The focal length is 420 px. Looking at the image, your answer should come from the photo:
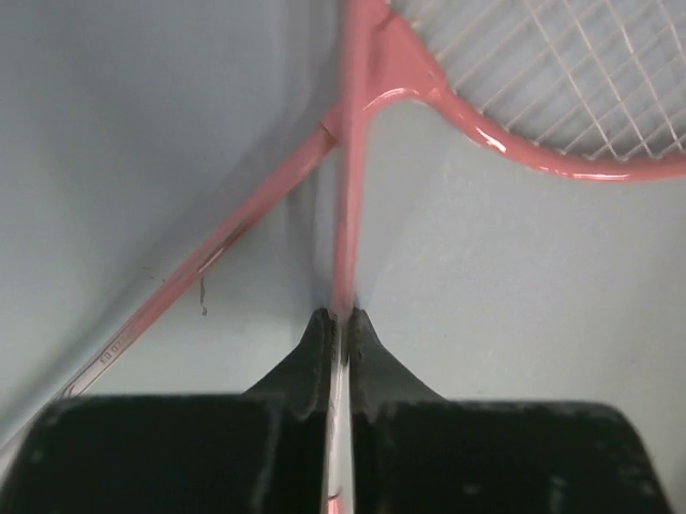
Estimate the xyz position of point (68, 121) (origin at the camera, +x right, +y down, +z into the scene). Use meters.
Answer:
(-0.077, -0.039, 0.113)

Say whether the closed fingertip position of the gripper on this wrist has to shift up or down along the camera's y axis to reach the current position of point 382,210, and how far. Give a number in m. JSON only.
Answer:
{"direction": "up", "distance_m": 0.035}

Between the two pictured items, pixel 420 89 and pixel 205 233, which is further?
pixel 205 233

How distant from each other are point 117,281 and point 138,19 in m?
0.08

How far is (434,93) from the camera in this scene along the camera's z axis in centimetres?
11.1

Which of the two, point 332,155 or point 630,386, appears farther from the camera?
point 630,386

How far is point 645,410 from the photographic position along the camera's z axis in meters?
0.20

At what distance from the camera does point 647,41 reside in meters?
0.11

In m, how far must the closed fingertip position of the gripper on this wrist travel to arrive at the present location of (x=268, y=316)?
0.03

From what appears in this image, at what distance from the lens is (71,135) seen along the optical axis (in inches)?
4.55

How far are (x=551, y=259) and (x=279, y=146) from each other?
10.2cm

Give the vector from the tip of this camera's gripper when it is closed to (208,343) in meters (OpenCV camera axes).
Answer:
(-0.050, 0.012, 0.008)

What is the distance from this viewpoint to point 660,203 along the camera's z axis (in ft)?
0.46

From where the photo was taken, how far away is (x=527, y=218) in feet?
0.46

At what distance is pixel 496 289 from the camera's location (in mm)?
154

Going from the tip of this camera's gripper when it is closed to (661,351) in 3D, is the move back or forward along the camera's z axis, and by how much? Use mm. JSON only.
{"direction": "forward", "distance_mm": 29}

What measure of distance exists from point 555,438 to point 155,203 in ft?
0.41

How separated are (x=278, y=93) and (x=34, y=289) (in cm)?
10.6

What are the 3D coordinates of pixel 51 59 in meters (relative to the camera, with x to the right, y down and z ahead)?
(-0.076, -0.053, 0.106)

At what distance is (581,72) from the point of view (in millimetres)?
115

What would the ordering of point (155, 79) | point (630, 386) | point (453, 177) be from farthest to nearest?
point (630, 386) > point (453, 177) > point (155, 79)

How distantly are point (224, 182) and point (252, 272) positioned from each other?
0.03 metres

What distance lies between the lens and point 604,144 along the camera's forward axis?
127mm

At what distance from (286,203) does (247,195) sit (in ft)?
0.04

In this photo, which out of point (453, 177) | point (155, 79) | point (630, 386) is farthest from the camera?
point (630, 386)

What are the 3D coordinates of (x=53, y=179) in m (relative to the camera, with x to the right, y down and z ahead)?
(-0.086, -0.025, 0.121)
